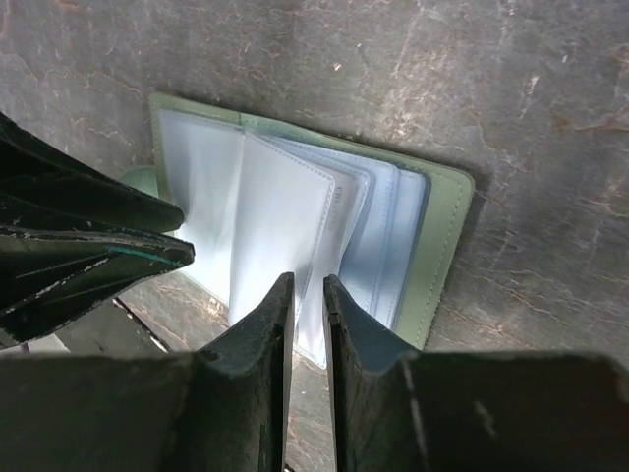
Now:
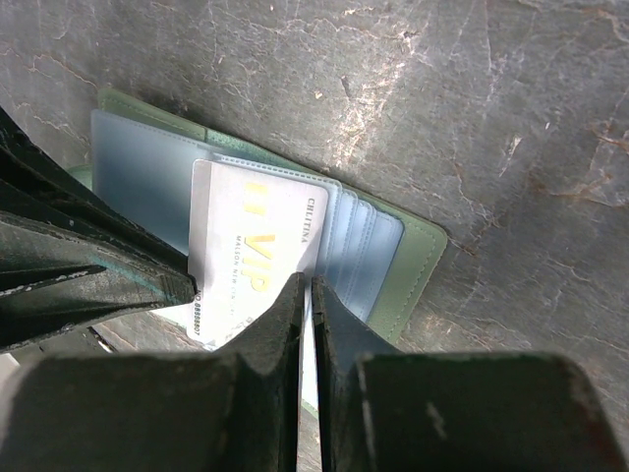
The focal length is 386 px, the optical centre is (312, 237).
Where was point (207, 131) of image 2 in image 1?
[240, 115]
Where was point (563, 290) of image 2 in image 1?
[600, 230]
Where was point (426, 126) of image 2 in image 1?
[441, 80]
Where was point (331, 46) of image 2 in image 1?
[346, 18]
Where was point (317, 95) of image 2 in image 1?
[336, 67]
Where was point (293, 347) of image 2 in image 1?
on the gripper
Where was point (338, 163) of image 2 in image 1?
[360, 130]
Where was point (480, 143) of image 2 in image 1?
[497, 88]
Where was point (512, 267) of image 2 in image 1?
[543, 212]
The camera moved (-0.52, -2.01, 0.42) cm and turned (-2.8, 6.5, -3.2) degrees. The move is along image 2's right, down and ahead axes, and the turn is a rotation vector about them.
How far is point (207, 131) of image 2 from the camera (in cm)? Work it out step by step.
Same point in image 1: (240, 115)
Lens distortion: small
Corrected for the turn = (240, 115) rotated by (2.8, -6.5, 3.2) degrees = (200, 85)
Disparity in y = 85 - 131 = -46 px
Pixels from centre = 85 - 237 = -152 px
Depth = (focal length · move down - pixels from centre · move ahead) / disparity = (386 · (-2.01) - (-152) · 0.42) / (-46) = (-775.86 - (-63.84)) / (-46) = -712.02 / (-46) = 15.5 cm
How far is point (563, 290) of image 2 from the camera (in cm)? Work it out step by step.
Same point in image 1: (600, 230)
Lens distortion: small
Corrected for the turn = (600, 230) rotated by (2.8, -6.5, 3.2) degrees = (538, 226)
Disparity in y = 226 - 290 = -64 px
Pixels from centre = 226 - 237 = -11 px
Depth = (focal length · move down - pixels from centre · move ahead) / disparity = (386 · (-2.01) - (-11) · 0.42) / (-64) = (-775.86 - (-4.62)) / (-64) = -771.24 / (-64) = 12.1 cm
